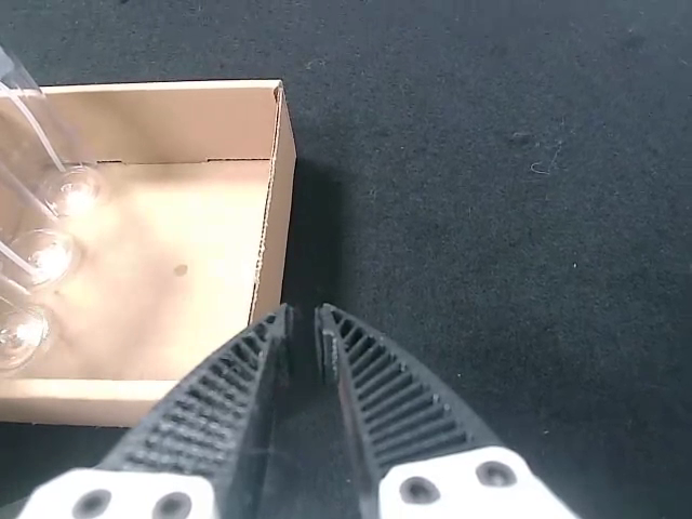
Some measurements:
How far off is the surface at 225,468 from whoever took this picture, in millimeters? ~83 mm
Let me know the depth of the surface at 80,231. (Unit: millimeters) ~256 mm
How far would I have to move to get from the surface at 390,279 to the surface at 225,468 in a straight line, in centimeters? ~15.2 cm
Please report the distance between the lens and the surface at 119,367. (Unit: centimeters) ~21.6 cm
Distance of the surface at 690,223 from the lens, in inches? ~8.9 in
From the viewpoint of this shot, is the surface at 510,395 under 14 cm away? No
